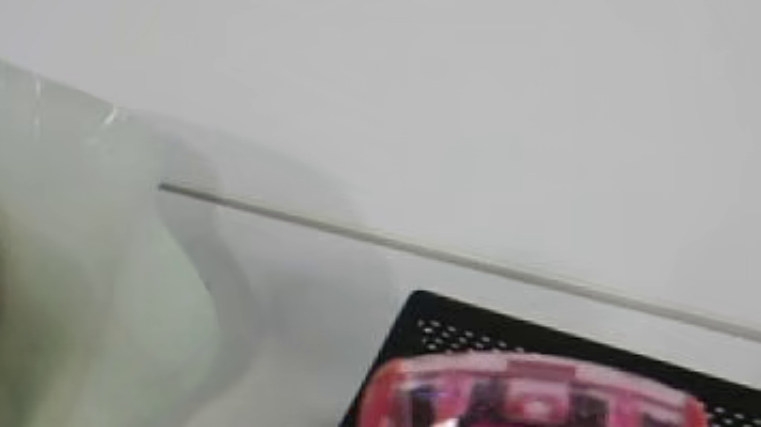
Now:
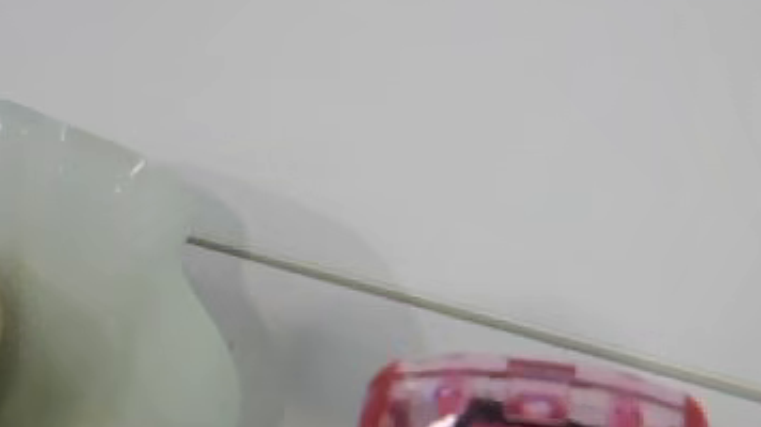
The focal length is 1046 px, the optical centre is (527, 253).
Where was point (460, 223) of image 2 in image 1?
[424, 166]
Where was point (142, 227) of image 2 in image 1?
[118, 173]
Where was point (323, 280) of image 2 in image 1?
[294, 223]
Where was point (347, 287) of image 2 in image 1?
[317, 228]
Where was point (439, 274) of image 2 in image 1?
[404, 215]
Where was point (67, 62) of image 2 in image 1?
[37, 16]
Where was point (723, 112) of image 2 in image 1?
[674, 55]
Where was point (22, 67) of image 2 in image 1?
out of view
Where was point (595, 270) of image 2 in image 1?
[552, 208]
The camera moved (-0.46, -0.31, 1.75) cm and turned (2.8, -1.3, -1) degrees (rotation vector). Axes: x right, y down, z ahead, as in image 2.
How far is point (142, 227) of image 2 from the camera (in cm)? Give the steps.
Same point in image 1: (118, 173)
Lens distortion: small
Corrected for the turn = (118, 173) rotated by (-2.8, 1.3, 1) degrees = (147, 218)
Shift in y = 218 - 227 = -9 px, too small to triangulate
Estimated depth: about 27.5 cm
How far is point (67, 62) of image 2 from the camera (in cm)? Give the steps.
Same point in image 1: (37, 16)
Lens distortion: small
Corrected for the turn = (37, 16) rotated by (-2.8, 1.3, 1) degrees = (74, 63)
Shift in x = 74 - 67 = 7 px, too small to triangulate
Estimated depth: about 38.9 cm
